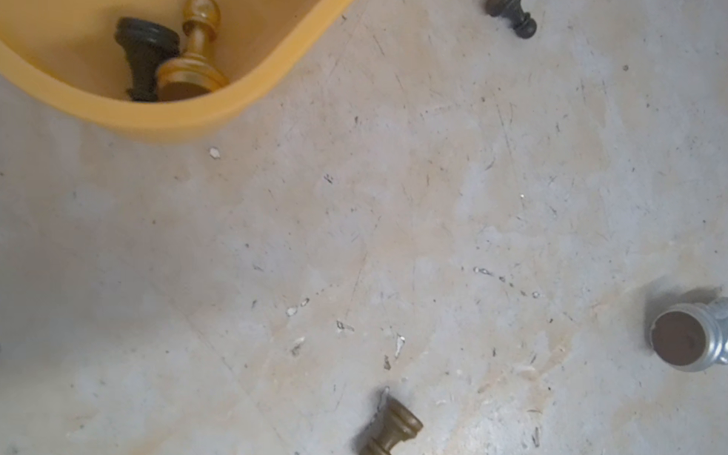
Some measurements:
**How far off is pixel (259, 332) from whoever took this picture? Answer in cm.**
18.7 cm.

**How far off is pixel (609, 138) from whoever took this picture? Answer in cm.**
25.1 cm.

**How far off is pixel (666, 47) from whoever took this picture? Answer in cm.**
26.7 cm.

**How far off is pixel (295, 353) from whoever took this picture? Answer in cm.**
19.1 cm.

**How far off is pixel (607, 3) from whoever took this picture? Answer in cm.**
25.6 cm.

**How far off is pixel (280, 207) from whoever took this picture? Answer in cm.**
19.3 cm.

